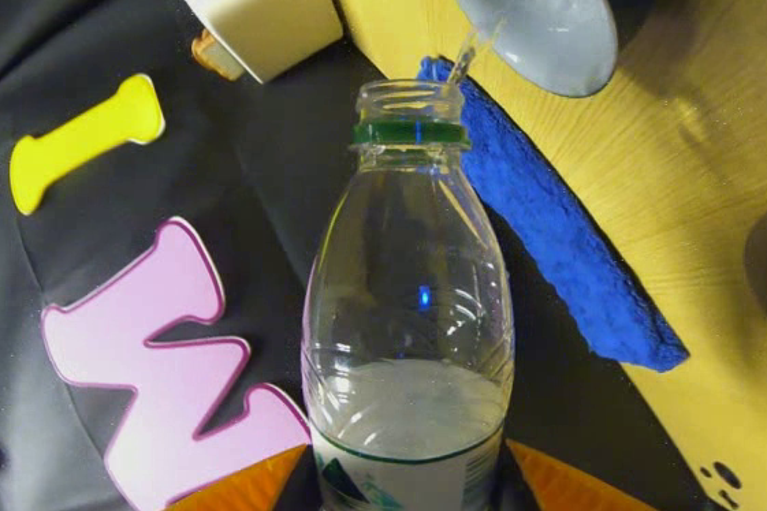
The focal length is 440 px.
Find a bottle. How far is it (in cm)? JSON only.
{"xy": [409, 327], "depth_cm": 9.9}
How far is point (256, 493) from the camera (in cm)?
9.6
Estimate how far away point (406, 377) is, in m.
0.100
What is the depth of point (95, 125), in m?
0.596
